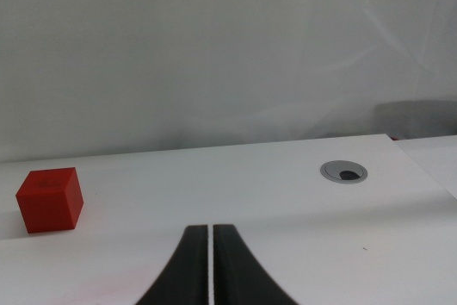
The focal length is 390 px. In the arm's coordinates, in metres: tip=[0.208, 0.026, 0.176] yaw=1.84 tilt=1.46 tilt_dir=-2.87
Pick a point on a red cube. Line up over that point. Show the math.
Red cube: pixel (50, 200)
Going straight down, the gripper lands: below the image
Gap right in the image ≈ -0.163 m
Gap up in the image ≈ 0.247 m
Image right, in the arm's axes = (cos(yaw), sin(yaw)) = (cos(1.84), sin(1.84)) = (-0.266, 0.964)
Image up, in the arm's axes = (-sin(yaw), cos(yaw)) = (-0.964, -0.266)
Move = gap right · image right + gap up · image up = -0.163 · (-0.266, 0.964) + 0.247 · (-0.964, -0.266) = (-0.195, -0.223) m
Goal = tip + move = (0.208, 0.026) + (-0.195, -0.223) = (0.013, -0.197) m
Length of the move = √((-0.195)² + (-0.223)²) = 0.296 m
Lined up before moving (within 0.02 m)? 0.296 ≥ 0.02, so no
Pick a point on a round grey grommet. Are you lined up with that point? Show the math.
Round grey grommet: pixel (345, 172)
Going straight down, the gripper lands: below the image
Gap right in the image ≈ 0.178 m
Gap up in the image ≈ 0.340 m
Image right, in the arm's axes = (cos(yaw), sin(yaw)) = (cos(1.84), sin(1.84)) = (-0.266, 0.964)
Image up, in the arm's axes = (-sin(yaw), cos(yaw)) = (-0.964, -0.266)
Move = gap right · image right + gap up · image up = 0.178 · (-0.266, 0.964) + 0.340 · (-0.964, -0.266) = (-0.375, 0.081) m
Goal = tip + move = (0.208, 0.026) + (-0.375, 0.081) = (-0.167, 0.107) m
Length of the move = √((-0.375)² + 0.081²) = 0.384 m
Lined up (within 0.02 m)? 0.384 ≥ 0.02, so no
